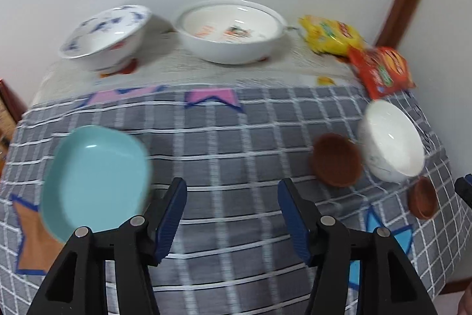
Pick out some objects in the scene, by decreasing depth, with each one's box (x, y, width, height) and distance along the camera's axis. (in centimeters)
1. yellow snack bag: [299, 15, 65, 41], 34.5 cm
2. white bowl: [59, 5, 93, 69], 33.0 cm
3. red snack bag: [348, 47, 67, 53], 29.5 cm
4. white bowl: [358, 100, 67, 82], 23.6 cm
5. small brown bowl: [311, 133, 51, 54], 22.5 cm
6. turquoise bowl: [39, 125, 113, 118], 19.3 cm

